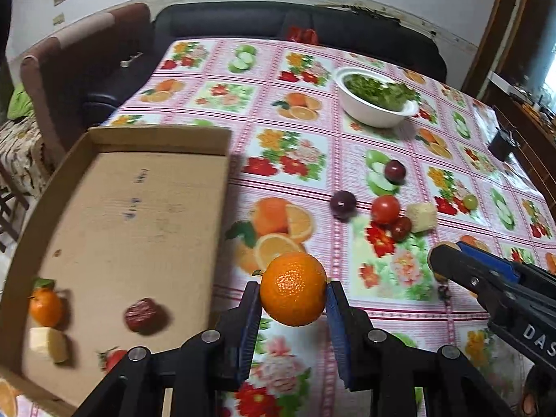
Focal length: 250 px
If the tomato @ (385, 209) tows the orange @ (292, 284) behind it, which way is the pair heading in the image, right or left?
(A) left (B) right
B
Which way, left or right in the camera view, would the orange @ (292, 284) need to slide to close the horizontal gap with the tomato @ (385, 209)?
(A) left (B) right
B
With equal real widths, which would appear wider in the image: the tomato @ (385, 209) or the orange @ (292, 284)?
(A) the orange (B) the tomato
A
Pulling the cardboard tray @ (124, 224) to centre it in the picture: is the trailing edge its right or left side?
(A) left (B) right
A
